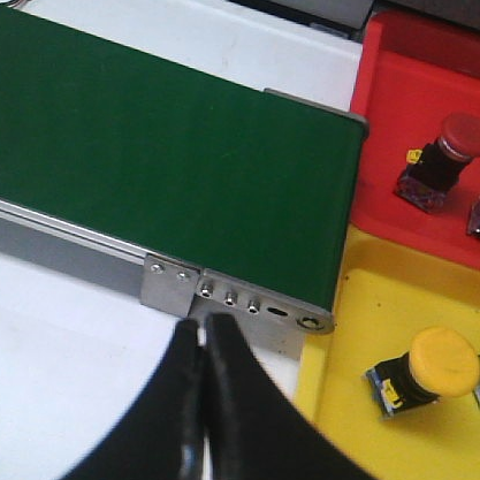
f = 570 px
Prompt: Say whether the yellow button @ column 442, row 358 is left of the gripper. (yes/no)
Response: no

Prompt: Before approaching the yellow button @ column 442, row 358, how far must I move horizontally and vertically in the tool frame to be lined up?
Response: right: 122 millimeters, then down: 108 millimeters

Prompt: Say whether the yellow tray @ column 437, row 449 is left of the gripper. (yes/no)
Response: no

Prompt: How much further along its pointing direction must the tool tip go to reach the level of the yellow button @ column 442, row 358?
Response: 155 millimeters

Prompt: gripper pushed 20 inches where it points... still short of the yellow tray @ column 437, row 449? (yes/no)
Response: no

